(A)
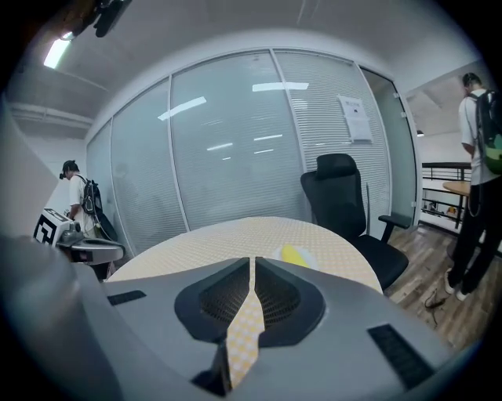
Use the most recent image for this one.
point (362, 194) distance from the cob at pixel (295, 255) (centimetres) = 89.8
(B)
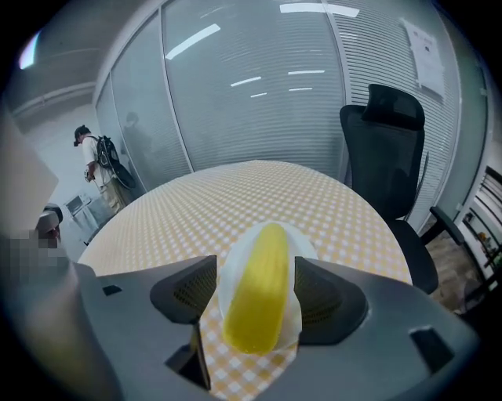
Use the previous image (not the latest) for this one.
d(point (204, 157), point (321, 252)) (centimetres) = 100.4
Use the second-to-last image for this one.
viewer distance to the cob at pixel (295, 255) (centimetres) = 30.6
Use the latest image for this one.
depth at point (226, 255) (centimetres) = 17.8
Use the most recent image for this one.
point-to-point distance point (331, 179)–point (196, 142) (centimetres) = 87.2
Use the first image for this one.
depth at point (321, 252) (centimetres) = 33.0
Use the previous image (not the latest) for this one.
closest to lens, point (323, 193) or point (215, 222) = point (323, 193)
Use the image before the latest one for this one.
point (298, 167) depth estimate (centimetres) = 90.1
